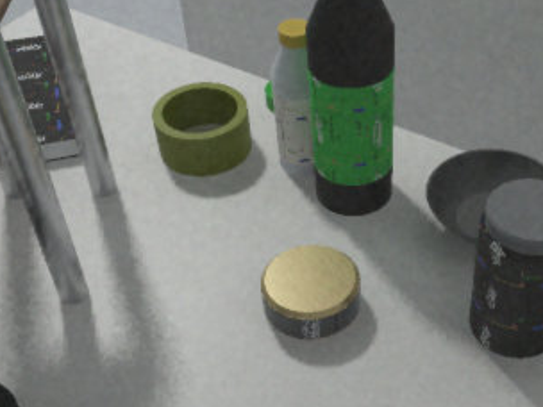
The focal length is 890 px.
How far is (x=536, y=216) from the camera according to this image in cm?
63.7

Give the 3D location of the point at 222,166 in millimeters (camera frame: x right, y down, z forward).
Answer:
(-48, -37, 910)

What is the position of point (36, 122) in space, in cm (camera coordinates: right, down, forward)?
(-24.0, -8.4, 96.0)

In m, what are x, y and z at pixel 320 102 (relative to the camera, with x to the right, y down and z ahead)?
(0.043, -0.088, 0.778)

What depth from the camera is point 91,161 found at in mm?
870

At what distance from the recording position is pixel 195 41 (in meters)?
1.461

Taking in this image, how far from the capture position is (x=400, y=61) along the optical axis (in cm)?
122.3

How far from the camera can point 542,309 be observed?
665mm

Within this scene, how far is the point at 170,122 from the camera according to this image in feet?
3.105

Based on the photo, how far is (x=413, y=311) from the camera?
29.93 inches

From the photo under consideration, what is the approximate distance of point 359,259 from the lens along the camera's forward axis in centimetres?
81.1

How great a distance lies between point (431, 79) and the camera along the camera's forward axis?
3.966 feet
